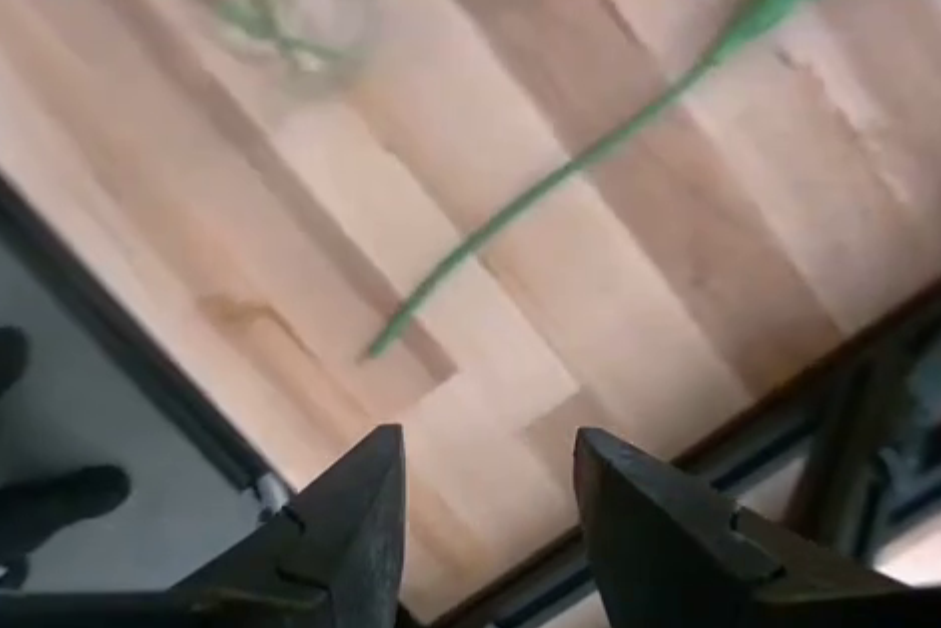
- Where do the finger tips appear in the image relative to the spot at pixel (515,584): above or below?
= above
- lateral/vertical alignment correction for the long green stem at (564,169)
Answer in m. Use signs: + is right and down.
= [0.04, -0.03]
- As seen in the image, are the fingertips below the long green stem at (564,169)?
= yes
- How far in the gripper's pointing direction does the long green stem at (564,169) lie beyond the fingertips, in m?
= 0.16
